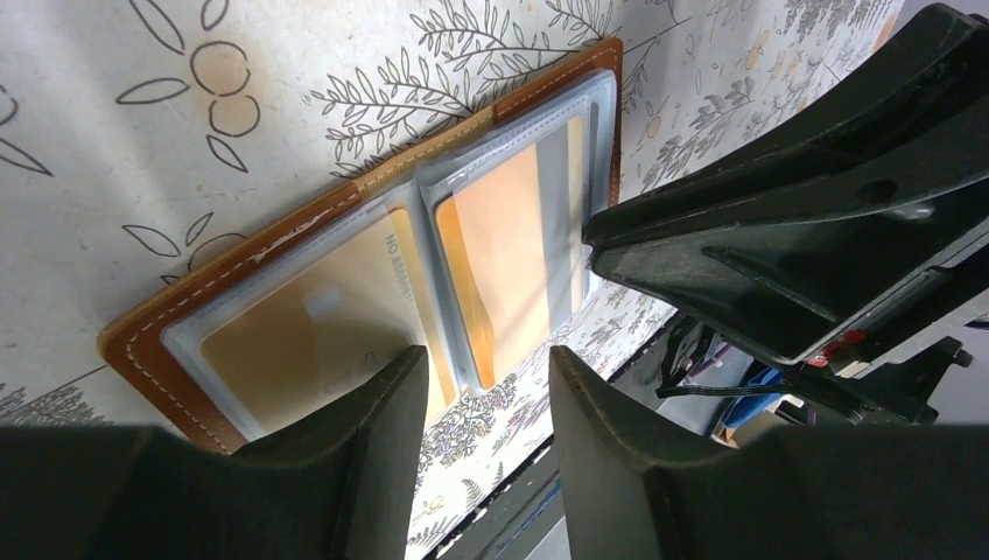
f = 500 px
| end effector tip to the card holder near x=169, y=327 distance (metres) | 0.082 |
